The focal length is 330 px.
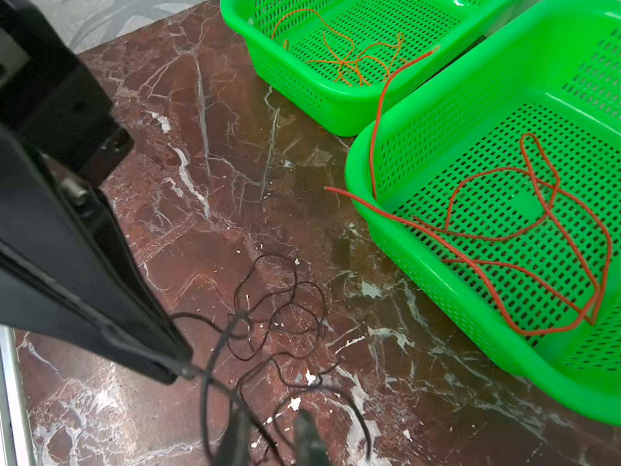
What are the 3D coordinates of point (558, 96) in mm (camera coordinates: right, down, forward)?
(299, -157, 457)

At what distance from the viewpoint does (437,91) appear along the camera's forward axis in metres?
0.334

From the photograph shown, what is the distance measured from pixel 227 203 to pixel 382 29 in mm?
357

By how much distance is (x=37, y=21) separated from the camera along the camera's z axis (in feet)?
0.268

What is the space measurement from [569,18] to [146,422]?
1.908 ft

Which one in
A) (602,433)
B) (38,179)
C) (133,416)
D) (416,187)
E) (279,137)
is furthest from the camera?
(279,137)

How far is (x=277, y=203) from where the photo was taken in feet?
1.269

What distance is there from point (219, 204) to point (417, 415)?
0.913 ft

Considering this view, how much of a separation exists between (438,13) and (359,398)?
536mm

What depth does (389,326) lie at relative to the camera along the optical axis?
12.99 inches

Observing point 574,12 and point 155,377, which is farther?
point 574,12

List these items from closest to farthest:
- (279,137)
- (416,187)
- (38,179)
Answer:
(38,179), (416,187), (279,137)

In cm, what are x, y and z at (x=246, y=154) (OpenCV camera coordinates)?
(-8.4, -9.3, 41.7)

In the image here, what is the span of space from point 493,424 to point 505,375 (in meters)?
0.042

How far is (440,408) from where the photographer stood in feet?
0.990

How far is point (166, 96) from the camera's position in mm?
459

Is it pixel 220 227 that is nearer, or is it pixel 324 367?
pixel 324 367

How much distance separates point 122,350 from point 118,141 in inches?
3.22

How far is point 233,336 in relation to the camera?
1.038ft

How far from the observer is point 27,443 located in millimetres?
263

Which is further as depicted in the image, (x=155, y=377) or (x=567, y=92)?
(x=567, y=92)

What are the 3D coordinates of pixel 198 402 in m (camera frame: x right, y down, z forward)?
(-0.102, 0.144, 0.289)

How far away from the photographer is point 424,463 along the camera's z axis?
0.283 meters
